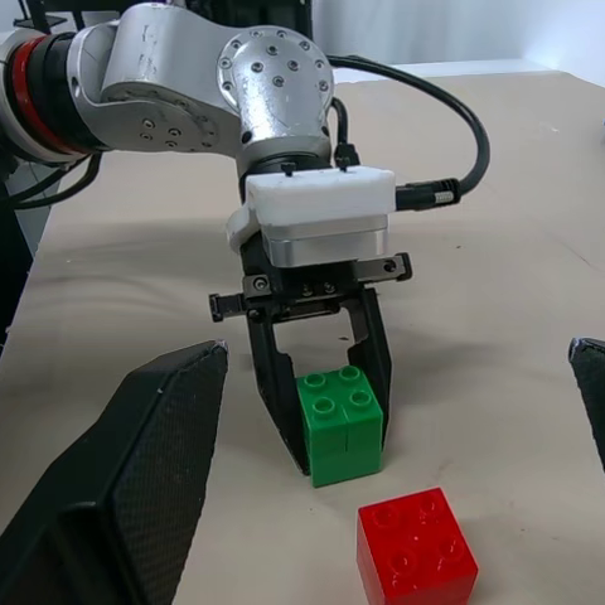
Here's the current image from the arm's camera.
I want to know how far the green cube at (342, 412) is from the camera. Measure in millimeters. 190
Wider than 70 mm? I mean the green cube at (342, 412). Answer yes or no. no
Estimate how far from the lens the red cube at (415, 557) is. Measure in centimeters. 14.2
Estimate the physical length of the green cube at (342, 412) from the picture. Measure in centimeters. 4.6
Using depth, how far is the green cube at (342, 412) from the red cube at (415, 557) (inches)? 2.4
